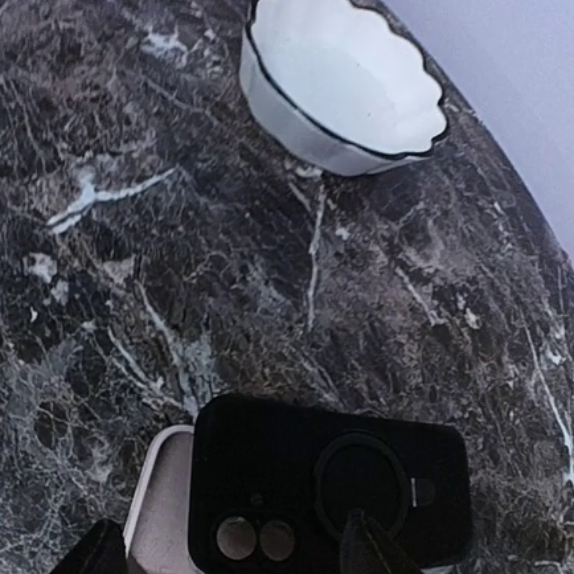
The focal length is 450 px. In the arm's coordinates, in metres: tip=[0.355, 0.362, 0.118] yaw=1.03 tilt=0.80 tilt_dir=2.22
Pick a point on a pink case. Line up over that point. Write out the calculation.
Pink case: pixel (160, 529)
Where the gripper would land: (157, 495)
Error right in the picture ≈ 0.001 m
Error up in the picture ≈ -0.016 m
Picture right, in the arm's axes = (cos(yaw), sin(yaw)) = (cos(1.03), sin(1.03)) = (0.515, 0.857)
Picture up, in the arm's axes = (-sin(yaw), cos(yaw)) = (-0.857, 0.515)
Move = error right × picture right + error up × picture up = 0.001 × (0.515, 0.857) + (-0.016) × (-0.857, 0.515) = (0.014, -0.007) m
Goal = tip + move = (0.355, 0.362) + (0.014, -0.007) = (0.369, 0.355) m
Length of the move = √(0.014² + (-0.007)²) = 0.016 m
Lined up to begin with (within 0.02 m)? 0.016 < 0.02, so yes
